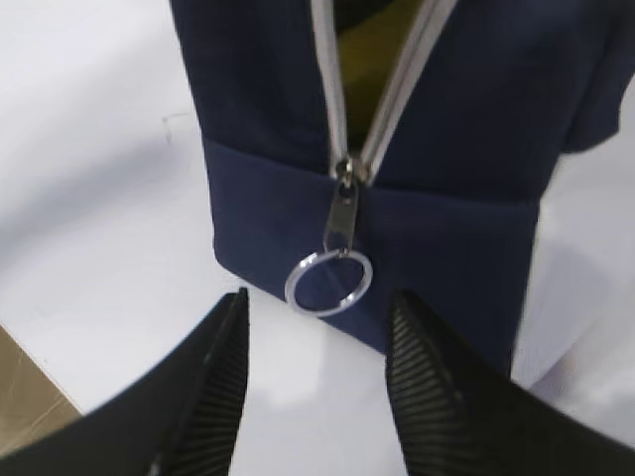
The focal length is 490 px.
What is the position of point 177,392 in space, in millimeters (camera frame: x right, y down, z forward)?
(-22, 27, 76)

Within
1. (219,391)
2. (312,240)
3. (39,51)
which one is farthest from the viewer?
(39,51)

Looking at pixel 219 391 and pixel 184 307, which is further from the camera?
pixel 184 307

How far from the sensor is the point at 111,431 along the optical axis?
0.065m

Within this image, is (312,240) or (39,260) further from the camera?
(39,260)

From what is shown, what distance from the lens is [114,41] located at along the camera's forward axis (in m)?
0.405

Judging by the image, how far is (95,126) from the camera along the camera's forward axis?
326 millimetres

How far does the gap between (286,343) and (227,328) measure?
121 mm

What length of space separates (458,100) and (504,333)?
0.086 meters

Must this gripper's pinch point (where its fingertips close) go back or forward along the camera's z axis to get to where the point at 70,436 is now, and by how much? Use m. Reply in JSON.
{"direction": "back", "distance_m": 0.057}

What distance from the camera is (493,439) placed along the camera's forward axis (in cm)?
6.3

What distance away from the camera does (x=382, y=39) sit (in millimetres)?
202

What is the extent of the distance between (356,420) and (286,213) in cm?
8.7

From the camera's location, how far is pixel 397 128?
0.132 m

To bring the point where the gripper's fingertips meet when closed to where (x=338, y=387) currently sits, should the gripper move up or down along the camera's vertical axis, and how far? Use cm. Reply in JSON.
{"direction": "down", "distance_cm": 4.2}

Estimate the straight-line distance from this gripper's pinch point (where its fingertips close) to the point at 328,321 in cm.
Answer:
8.6

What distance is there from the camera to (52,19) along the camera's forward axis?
439mm

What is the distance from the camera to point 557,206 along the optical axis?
257 millimetres

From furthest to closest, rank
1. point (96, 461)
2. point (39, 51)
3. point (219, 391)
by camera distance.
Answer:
point (39, 51) > point (219, 391) > point (96, 461)

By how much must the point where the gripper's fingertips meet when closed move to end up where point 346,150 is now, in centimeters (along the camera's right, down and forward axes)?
(0.9, -4.5, 1.7)

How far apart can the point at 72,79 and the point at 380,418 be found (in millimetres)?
330

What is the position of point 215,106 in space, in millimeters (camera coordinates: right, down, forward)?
(-30, -33, 142)

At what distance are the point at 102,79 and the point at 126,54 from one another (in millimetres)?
37

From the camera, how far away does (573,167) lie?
0.276 meters

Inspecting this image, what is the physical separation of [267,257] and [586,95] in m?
0.118

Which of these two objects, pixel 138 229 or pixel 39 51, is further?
pixel 39 51

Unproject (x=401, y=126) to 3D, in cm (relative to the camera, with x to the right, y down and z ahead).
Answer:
(2.2, -2.5, 13.1)
